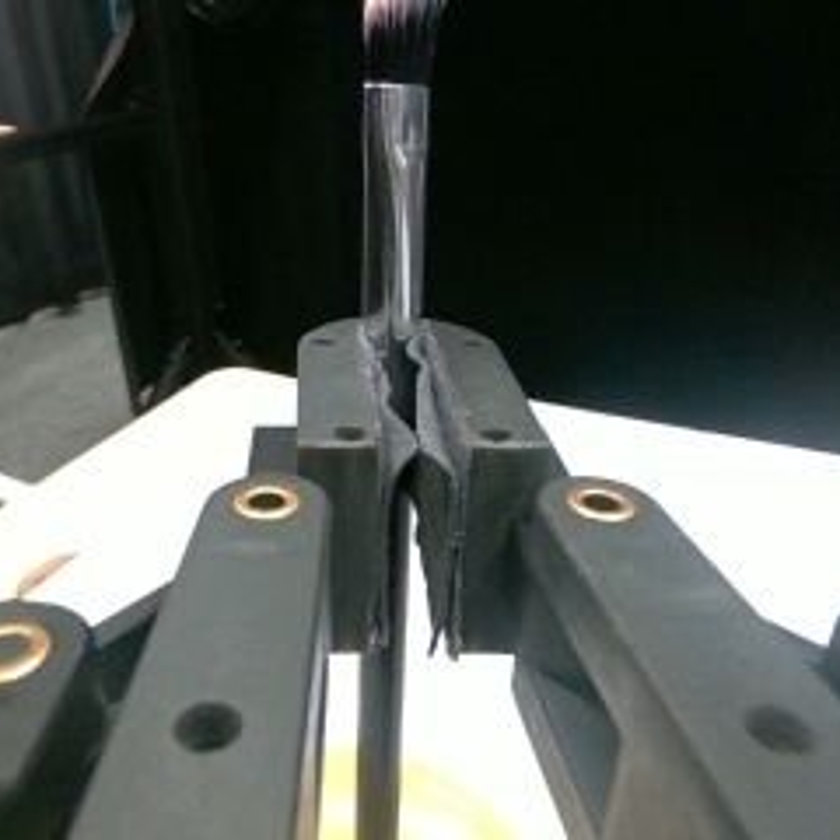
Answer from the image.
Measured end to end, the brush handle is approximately 37 millimeters.
